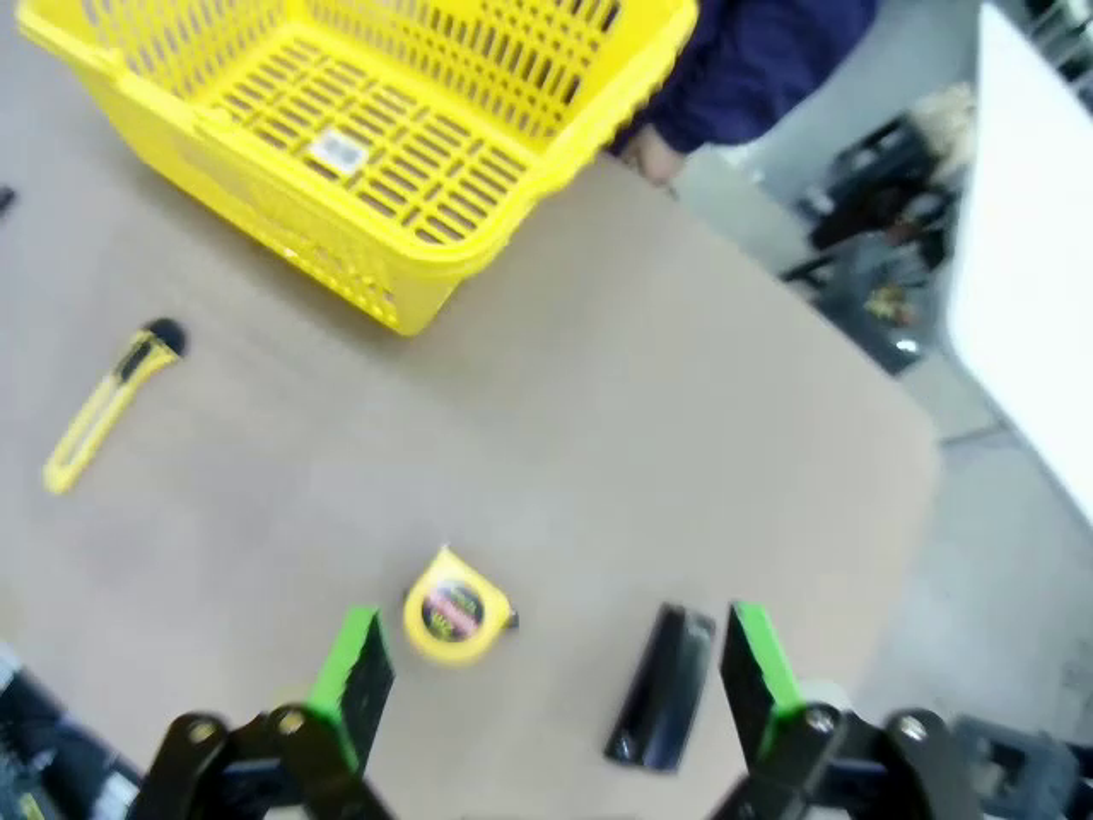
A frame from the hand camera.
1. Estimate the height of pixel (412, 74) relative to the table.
1.8 cm.
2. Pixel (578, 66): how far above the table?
11.0 cm.
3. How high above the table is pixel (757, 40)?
5.5 cm.
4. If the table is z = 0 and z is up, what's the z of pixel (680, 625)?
3.3 cm.
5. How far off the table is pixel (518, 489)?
0.0 cm.
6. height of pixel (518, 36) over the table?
10.5 cm.
